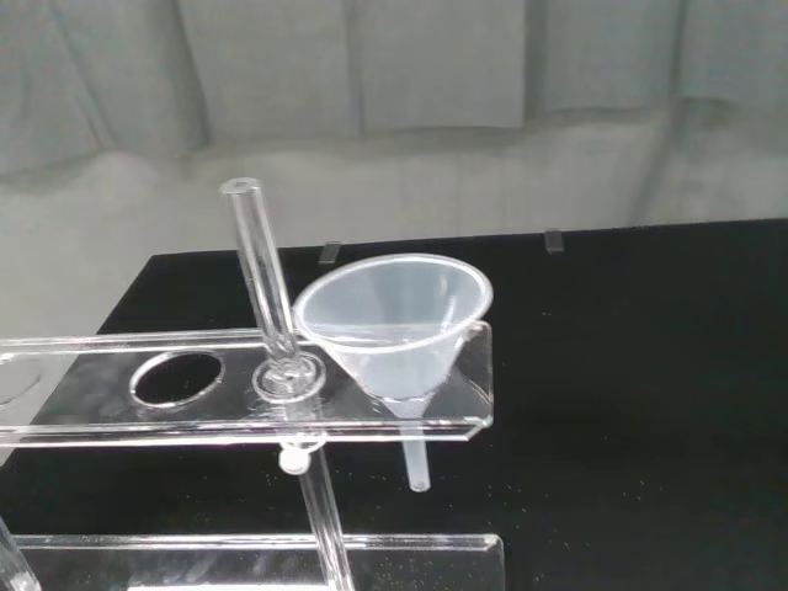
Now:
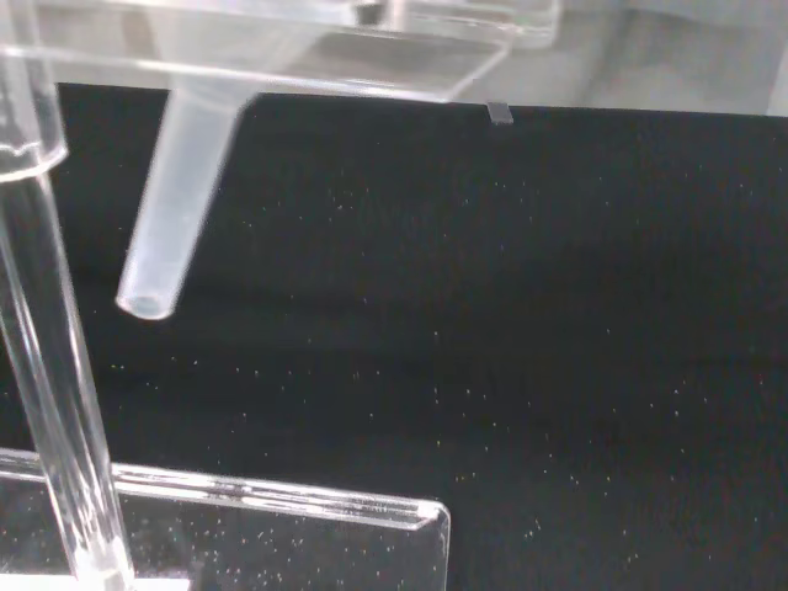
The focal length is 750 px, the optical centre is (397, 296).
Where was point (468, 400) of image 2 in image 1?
[520, 471]
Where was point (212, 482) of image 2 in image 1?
[379, 531]
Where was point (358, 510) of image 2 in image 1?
[455, 543]
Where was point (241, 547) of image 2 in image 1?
[400, 570]
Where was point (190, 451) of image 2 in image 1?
[365, 512]
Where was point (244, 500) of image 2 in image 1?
[396, 540]
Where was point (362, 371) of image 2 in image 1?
[457, 455]
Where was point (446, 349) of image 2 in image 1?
[508, 435]
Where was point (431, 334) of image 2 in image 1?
[499, 425]
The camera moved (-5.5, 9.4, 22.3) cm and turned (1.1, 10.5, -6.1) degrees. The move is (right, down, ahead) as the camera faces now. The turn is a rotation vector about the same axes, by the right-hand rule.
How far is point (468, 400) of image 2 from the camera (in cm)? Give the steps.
Same point in image 1: (520, 471)
Lens distortion: small
Corrected for the turn = (520, 471) rotated by (-1.1, -10.5, 6.1) degrees = (362, 489)
Parallax in x = 362 - 468 = -106 px
Pixels from centre = 362 - 397 = -35 px
Depth = (focal length * move right - pixels from centre * move ahead) / parallax = (750 * (-5.5) - (-35) * 22.3) / (-106) = (-4125 - (-780.5)) / (-106) = -3344.5 / (-106) = 31.6 cm
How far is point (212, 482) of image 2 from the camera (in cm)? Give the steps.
Same point in image 1: (379, 531)
Lens distortion: small
Corrected for the turn = (379, 531) rotated by (-1.1, -10.5, 6.1) degrees = (212, 542)
Parallax in y = 542 - 482 = 60 px
Pixels from centre = 542 - 296 = 246 px
Depth = (focal length * move down - pixels from centre * move ahead) / parallax = (750 * 9.4 - 246 * 22.3) / 60 = (7050 - 5485.8) / 60 = 1564.2 / 60 = 26.1 cm
